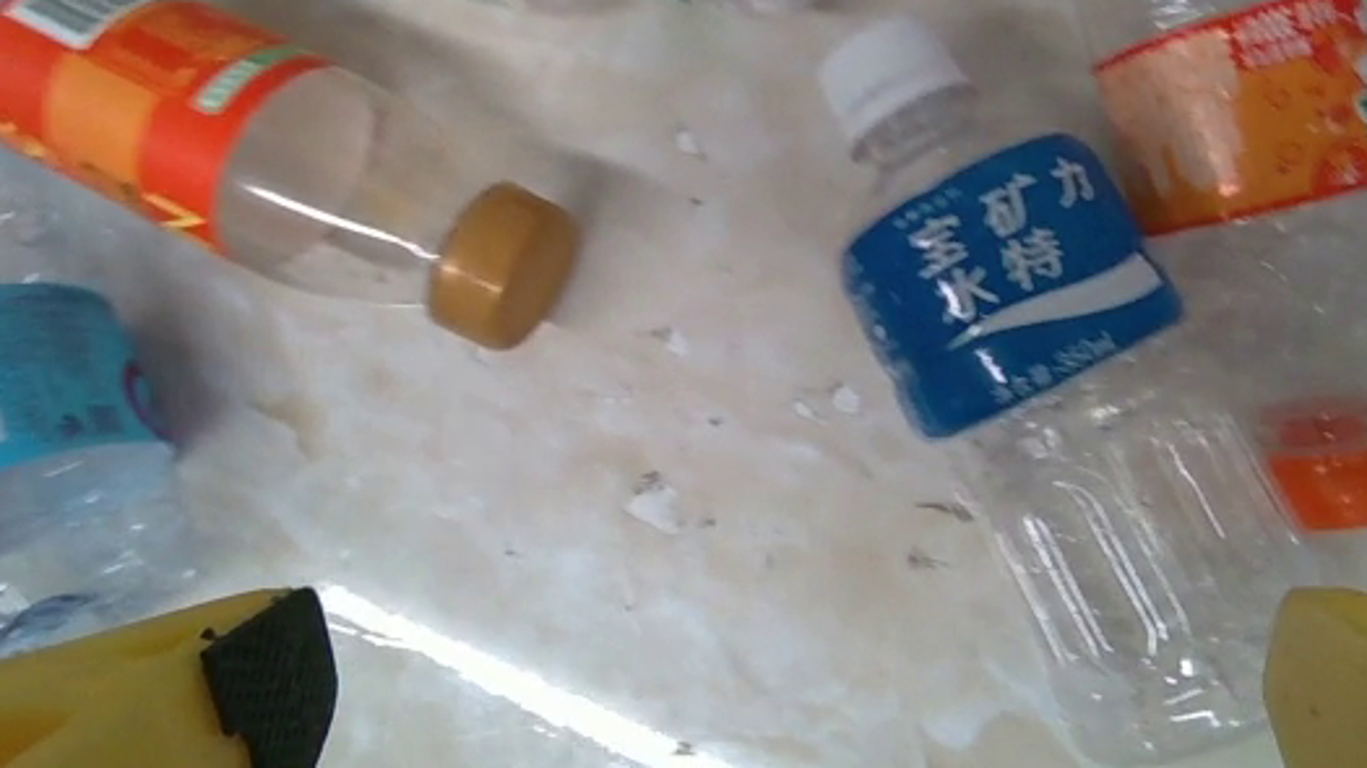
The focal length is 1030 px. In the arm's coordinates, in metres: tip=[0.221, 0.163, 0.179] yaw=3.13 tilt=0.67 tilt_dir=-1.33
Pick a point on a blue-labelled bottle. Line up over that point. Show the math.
Blue-labelled bottle: at (1014, 300)
Where the gripper would land: (923, 524)
Error right in the image ~ 0.023 m
Error up in the image ~ 0.045 m
Image right, in the arm's axes = (cos(yaw), sin(yaw)) = (cos(3.13), sin(3.13)) = (-1.000, 0.012)
Image up, in the arm's axes = (-sin(yaw), cos(yaw)) = (-0.012, -1.000)
Move = error right * image right + error up * image up = 0.023 * (-1.000, 0.012) + 0.045 * (-0.012, -1.000) = (-0.024, -0.045) m
New position = tip + move = (0.221, 0.163) + (-0.024, -0.045) = (0.197, 0.118) m
Length of the move = sqrt((-0.024)**2 + (-0.045)**2) = 0.051 m
Lined up before the move (within 0.02 m)? 0.051 >= 0.02, so no
